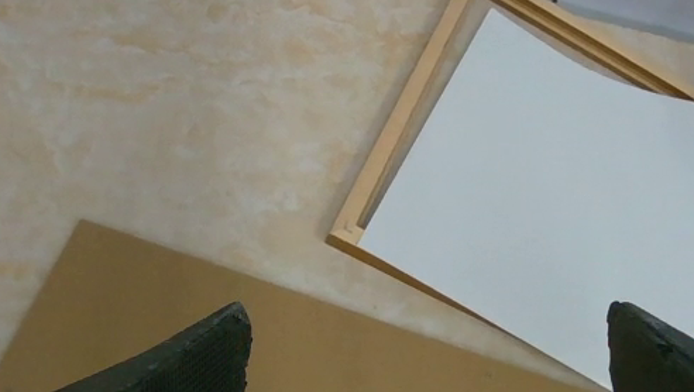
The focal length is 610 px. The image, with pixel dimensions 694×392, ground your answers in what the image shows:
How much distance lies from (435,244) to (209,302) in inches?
6.88

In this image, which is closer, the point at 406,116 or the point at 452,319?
the point at 452,319

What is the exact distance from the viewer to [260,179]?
47.5 centimetres

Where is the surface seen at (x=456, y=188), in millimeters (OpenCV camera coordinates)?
(92, -6, 507)

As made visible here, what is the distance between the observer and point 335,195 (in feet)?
1.582

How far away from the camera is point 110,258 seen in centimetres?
42.5

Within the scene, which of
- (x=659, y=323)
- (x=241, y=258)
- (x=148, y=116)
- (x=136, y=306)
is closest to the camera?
(x=659, y=323)

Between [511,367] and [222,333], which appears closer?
[222,333]

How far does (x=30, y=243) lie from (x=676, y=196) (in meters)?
0.538

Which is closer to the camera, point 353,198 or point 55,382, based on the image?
point 55,382

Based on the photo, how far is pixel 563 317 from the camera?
1.561 ft

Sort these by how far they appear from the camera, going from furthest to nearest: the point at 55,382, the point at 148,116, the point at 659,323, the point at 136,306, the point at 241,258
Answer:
the point at 148,116 → the point at 241,258 → the point at 136,306 → the point at 55,382 → the point at 659,323

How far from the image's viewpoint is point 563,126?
56.2 cm

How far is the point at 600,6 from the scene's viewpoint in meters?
0.666

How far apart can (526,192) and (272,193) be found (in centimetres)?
21.7

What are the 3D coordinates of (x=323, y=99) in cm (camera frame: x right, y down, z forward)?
(-1.7, -7.9, 51.8)

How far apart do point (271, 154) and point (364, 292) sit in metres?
0.130

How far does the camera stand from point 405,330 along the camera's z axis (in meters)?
0.443

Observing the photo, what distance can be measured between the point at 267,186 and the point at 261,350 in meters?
0.125

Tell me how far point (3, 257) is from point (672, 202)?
1.793 ft

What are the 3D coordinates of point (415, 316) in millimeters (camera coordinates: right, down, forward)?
(52, 91, 452)

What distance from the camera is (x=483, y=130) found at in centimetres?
53.9

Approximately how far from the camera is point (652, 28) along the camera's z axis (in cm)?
68.4
